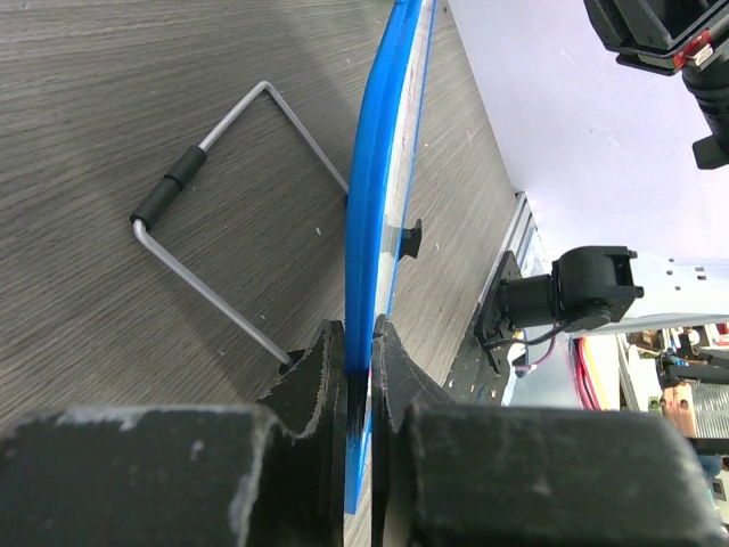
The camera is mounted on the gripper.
**Can you tell how far the point at column 531, row 70 is from the camera in mm? No need to be exact. Reply in plain English.**
From the lens, the point at column 531, row 70 is about 685 mm away.

**What's the range from the camera to the point at column 515, row 222 in mm? No need to be exact. Reply in plain English.**
In camera coordinates, the point at column 515, row 222 has a depth of 727 mm.

**Can you tell me which is farther away, the point at column 464, row 52 or the point at column 100, row 117? Reply in plain English.**
From the camera's viewpoint, the farther of the point at column 464, row 52 and the point at column 100, row 117 is the point at column 464, row 52.

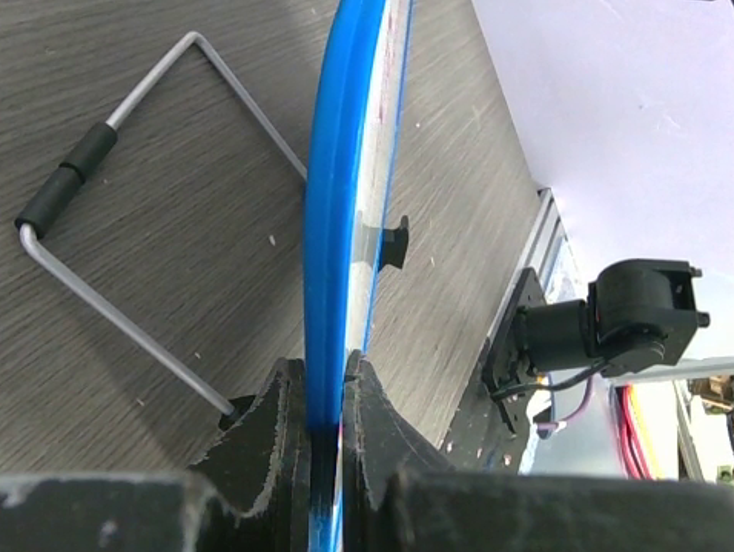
**Can you tell how far the point at column 473, row 332 is from the camera in mm? No need to be exact. Reply in plain English.**
From the lens, the point at column 473, row 332 is about 503 mm away.

**What's the range from the camera to the point at column 165, row 438 in mm? No need to be exact. Reply in plain English.**
In camera coordinates, the point at column 165, row 438 has a depth of 224 mm.

**Can you tell me which is farther away, the point at column 5, row 188 or the point at column 251, row 105? Reply in plain English.**
From the camera's viewpoint, the farther of the point at column 5, row 188 and the point at column 251, row 105 is the point at column 251, row 105.

